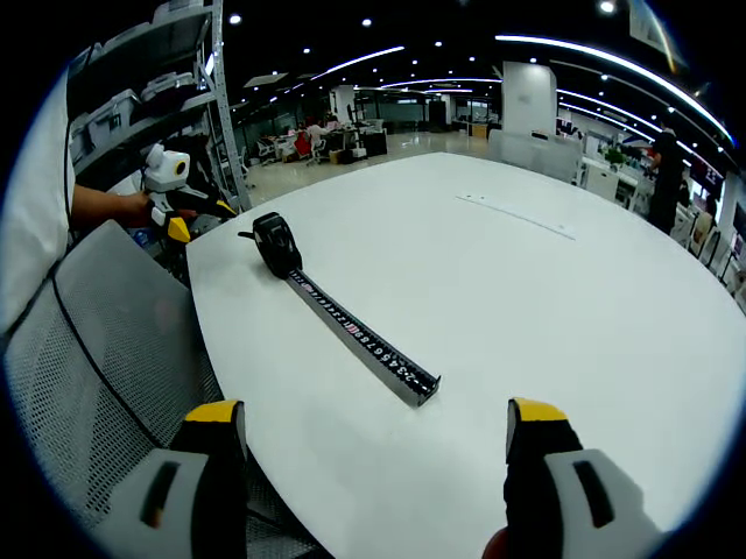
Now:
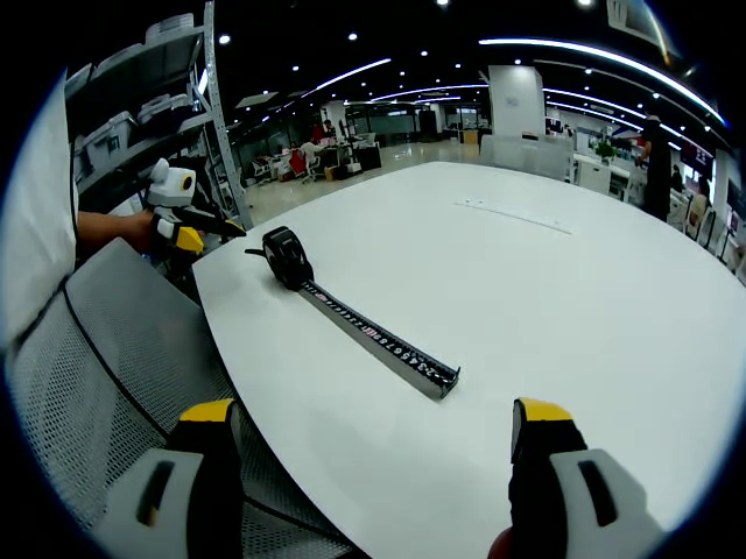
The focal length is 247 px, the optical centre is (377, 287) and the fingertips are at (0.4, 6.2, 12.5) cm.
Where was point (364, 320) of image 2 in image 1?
[347, 315]
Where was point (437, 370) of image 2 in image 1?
[417, 375]
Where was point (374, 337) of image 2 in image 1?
[356, 334]
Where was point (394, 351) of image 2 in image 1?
[374, 351]
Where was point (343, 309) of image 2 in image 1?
[327, 301]
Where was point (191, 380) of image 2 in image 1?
[174, 369]
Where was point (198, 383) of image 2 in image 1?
[181, 372]
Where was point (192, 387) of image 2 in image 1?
[174, 376]
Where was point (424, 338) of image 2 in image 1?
[408, 339]
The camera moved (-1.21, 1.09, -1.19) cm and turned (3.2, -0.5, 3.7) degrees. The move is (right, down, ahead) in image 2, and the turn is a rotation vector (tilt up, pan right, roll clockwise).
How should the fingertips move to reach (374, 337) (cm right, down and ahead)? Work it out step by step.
In image 1: (356, 334)
Lens distortion: small
Corrected for the turn = (356, 334) rotated by (-3.2, 0.5, -3.7) degrees = (361, 350)
Parallax in x = 361 - 374 = -13 px
Pixels from centre = 361 - 377 = -16 px
Depth = (focal length × move right - pixels from centre × move ahead) / parallax = (247 × (-1.21) - (-16) × (-1.19)) / (-13) = (-298.87 - 19.04) / (-13) = -317.91 / (-13) = 24.5 cm
Right of the camera = (x - centre x) × depth / focal length = (374 - 377) × 24.5 / 247 = -0.3 cm
Down from the camera = (y - centre y) × depth / focal length = (337 - 287) × 24.5 / 247 = 5.0 cm
Offset = (right, down, depth) - fingertips = (-0.3, 5.0, 24.5) - (0.4, 6.2, 12.5) = (-0.7, -1.2, 12.0) cm
Between the fingers? no
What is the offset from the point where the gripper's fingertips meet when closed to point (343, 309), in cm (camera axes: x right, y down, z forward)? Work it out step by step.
In image 1: (327, 301)
Lens distortion: too large to triangulate
Estimated depth ≈ 29.5 cm
Right of the camera = (x - centre x) × depth / focal length = (343 - 377) × 29.5 / 247 = -4.1 cm
Down from the camera = (y - centre y) × depth / focal length = (309 - 287) × 29.5 / 247 = 2.6 cm
Offset = (right, down, depth) - fingertips = (-4.1, 2.6, 29.5) - (0.4, 6.2, 12.5) = (-4.5, -3.6, 17.0) cm
Between the fingers? no
